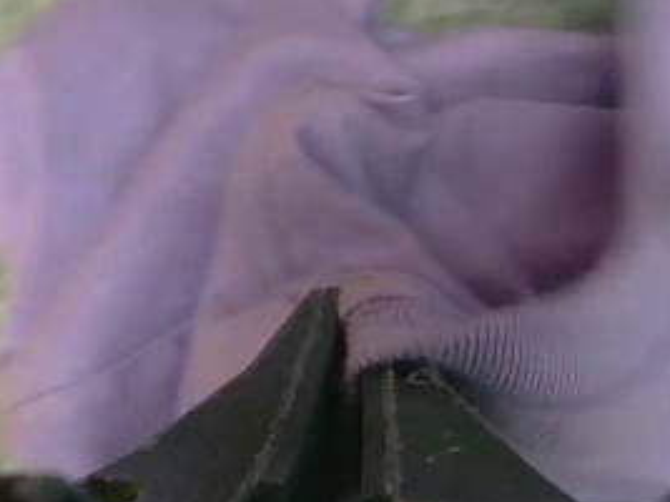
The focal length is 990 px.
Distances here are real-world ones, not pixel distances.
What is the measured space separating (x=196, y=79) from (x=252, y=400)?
0.134 meters

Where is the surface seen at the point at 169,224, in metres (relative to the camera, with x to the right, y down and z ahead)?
(-0.034, -0.006, 0.207)

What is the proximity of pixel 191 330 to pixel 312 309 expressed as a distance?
7.6cm

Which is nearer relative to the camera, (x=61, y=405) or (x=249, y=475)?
(x=249, y=475)

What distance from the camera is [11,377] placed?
0.208 meters

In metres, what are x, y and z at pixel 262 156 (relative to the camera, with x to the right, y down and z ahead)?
(-0.015, -0.020, 0.208)

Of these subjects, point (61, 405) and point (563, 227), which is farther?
point (563, 227)

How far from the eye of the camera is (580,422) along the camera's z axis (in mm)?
150

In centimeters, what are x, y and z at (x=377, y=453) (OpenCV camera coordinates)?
(0.4, 1.8, 8.9)

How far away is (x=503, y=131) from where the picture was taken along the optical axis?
9.47 inches

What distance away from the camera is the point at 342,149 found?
209 millimetres

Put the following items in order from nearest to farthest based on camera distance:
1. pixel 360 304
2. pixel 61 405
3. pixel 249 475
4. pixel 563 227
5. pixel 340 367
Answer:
pixel 249 475 < pixel 340 367 < pixel 360 304 < pixel 61 405 < pixel 563 227

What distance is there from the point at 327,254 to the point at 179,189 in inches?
1.40

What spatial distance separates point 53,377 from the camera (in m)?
0.204

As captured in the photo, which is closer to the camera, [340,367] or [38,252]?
[340,367]

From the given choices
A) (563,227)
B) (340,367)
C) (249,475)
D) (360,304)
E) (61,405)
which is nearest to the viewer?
(249,475)

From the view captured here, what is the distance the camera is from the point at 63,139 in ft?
0.700

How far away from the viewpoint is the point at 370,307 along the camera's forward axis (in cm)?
13.8

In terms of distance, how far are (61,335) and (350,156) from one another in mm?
70

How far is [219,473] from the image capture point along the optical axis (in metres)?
0.082

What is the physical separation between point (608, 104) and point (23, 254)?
0.148 metres

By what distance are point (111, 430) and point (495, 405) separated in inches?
3.82

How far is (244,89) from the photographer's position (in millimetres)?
214
